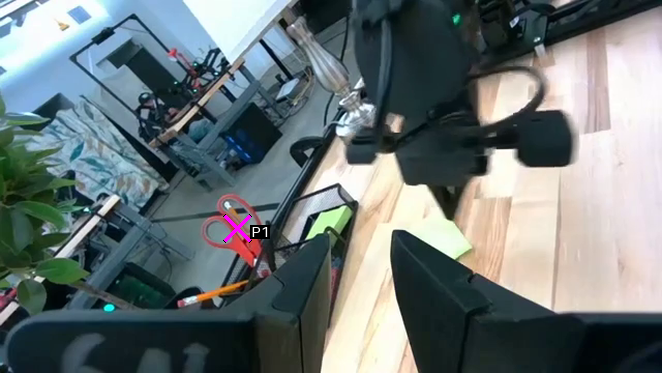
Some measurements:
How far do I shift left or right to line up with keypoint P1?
left 140 mm

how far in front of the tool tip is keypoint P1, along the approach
roughly 309 mm

